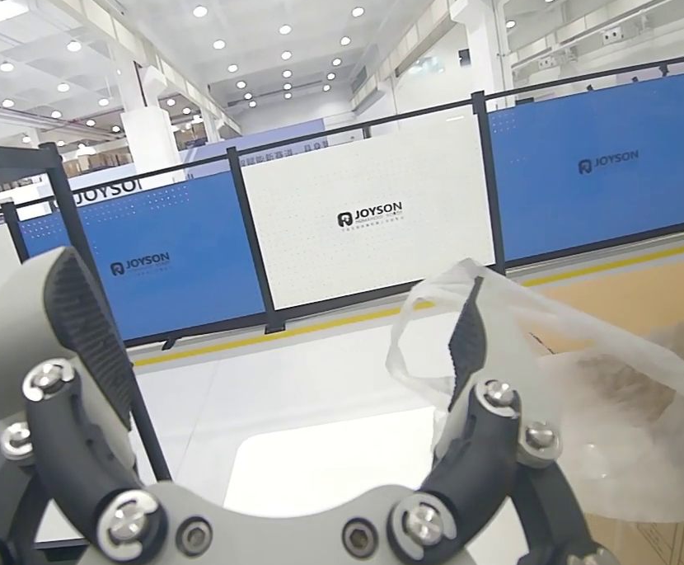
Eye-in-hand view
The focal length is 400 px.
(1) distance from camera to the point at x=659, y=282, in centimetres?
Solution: 49.7 cm
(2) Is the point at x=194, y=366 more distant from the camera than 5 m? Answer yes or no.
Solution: No
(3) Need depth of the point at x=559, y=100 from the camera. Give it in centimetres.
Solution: 242.2 cm
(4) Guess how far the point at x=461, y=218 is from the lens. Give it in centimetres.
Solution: 254.3 cm
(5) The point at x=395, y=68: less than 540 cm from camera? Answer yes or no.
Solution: No
